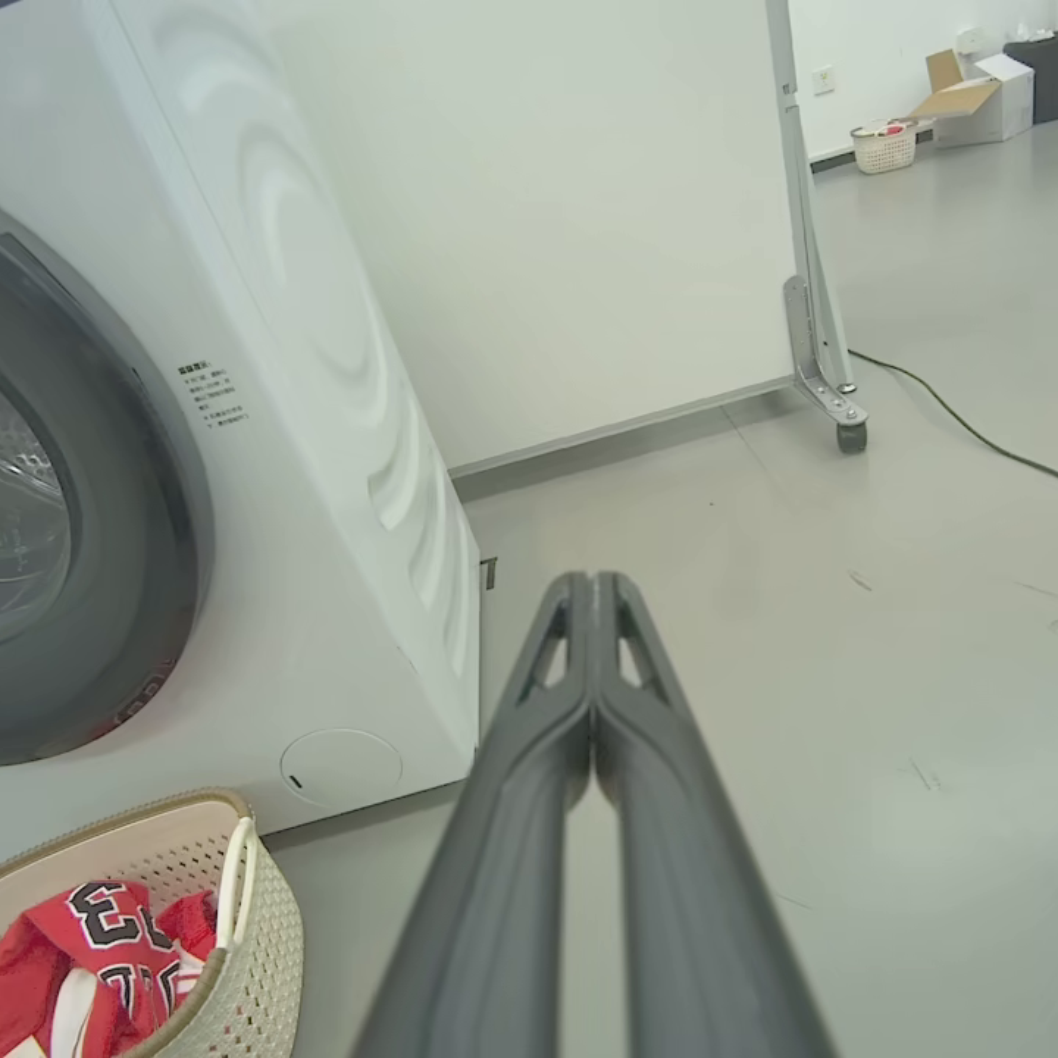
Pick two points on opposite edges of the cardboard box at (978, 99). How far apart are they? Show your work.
Physical size ≈ 40.0 cm
Edges: (928, 98), (1032, 102)
Size in the image = √((1032 - 928)² + (102 - 98)²) = 104 px
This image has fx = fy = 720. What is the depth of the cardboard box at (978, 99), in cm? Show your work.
Distance = focal length × physical size / size in the image = 720 × 40.0 / 104 = 276.9 cm
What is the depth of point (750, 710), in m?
0.736
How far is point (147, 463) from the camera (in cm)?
47.5
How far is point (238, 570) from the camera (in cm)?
56.9
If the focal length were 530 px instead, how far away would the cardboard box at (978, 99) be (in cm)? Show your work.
Distance = focal length × physical size / size in the image = 530 × 40.0 / 104 = 203.8 cm
